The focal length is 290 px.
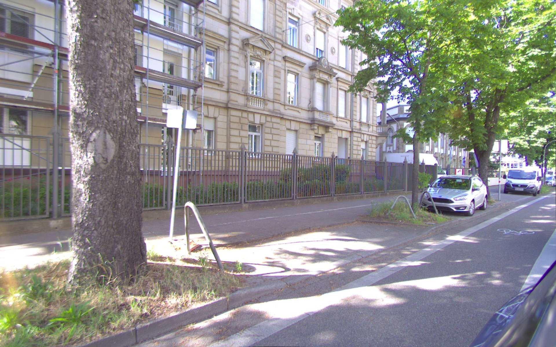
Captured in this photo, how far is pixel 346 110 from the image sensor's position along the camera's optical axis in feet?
79.2

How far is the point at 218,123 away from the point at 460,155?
43.0 metres

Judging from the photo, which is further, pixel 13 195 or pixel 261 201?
pixel 261 201

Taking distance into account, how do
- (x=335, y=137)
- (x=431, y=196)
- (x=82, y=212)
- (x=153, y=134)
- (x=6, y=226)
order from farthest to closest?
(x=335, y=137)
(x=153, y=134)
(x=431, y=196)
(x=6, y=226)
(x=82, y=212)

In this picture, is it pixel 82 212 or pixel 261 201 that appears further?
pixel 261 201

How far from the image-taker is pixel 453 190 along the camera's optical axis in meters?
11.0

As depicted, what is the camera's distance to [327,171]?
1480 centimetres

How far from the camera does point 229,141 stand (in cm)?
1616

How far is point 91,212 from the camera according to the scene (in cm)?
296

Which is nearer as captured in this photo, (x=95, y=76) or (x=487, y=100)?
(x=95, y=76)

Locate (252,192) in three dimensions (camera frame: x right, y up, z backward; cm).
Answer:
(-80, -78, -1056)

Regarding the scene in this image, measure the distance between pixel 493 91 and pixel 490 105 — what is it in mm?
720

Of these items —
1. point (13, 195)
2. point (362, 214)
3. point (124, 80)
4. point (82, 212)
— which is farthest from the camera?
point (362, 214)

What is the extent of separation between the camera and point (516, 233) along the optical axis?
24.4 ft

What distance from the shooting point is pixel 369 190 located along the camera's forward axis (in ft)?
50.3

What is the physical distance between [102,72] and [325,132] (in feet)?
65.7

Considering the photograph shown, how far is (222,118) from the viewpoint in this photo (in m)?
16.0

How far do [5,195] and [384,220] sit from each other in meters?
9.51

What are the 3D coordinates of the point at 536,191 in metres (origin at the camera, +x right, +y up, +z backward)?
(20.42, -1.58, -22.40)

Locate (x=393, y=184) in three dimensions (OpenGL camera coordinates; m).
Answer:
(7.18, -0.86, -17.28)

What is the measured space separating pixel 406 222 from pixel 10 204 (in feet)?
32.0

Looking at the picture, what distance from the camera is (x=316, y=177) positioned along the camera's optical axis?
1357 centimetres

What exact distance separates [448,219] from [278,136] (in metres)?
11.4
